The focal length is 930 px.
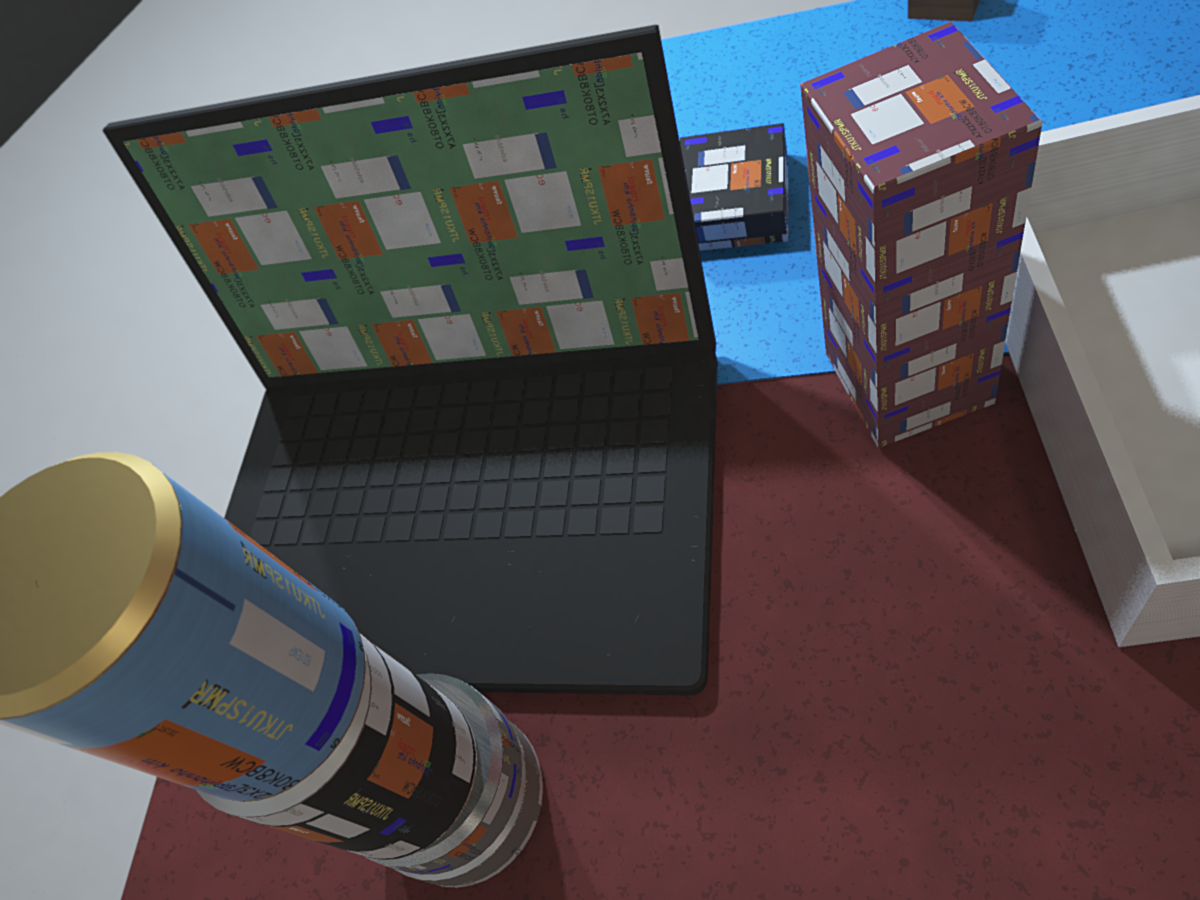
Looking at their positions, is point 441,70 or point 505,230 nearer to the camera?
point 441,70

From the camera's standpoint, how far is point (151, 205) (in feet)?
1.804

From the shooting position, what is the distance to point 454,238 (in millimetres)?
534

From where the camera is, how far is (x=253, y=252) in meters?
0.563

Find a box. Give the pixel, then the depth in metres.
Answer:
[918,225], 0.378 metres

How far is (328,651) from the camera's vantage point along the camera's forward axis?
0.298 metres

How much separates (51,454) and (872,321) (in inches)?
70.99

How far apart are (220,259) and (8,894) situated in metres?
1.243

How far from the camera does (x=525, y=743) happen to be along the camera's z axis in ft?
1.521

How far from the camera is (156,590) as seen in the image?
0.750 feet

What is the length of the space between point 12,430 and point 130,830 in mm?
923

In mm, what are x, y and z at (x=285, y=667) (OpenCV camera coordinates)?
(-93, 64, 276)

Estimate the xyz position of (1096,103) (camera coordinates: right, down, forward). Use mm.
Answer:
(320, -223, 600)

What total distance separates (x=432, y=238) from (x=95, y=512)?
0.325 metres

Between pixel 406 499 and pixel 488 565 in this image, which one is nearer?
pixel 488 565

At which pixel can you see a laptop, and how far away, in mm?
[469, 354], 596 mm

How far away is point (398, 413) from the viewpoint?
0.602 metres

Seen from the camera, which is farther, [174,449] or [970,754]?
[174,449]

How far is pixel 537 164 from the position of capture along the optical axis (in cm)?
49.2
